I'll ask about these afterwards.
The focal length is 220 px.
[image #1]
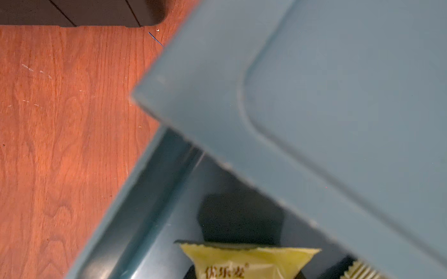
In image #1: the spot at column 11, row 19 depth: 241 mm
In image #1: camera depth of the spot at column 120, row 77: 270 mm
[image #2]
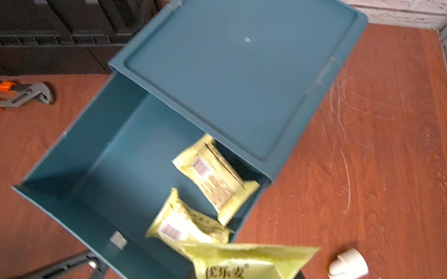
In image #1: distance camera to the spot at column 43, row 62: 269 mm
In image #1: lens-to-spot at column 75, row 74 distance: 268 mm
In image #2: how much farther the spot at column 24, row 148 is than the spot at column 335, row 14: 216 mm
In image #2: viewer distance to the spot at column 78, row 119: 227 mm
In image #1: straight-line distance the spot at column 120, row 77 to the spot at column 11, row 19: 99 mm
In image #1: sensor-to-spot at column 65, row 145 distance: 256 mm
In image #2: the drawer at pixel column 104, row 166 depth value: 273 mm
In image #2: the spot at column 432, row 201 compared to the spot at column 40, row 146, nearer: the spot at column 432, row 201
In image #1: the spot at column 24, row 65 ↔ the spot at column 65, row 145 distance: 93 mm
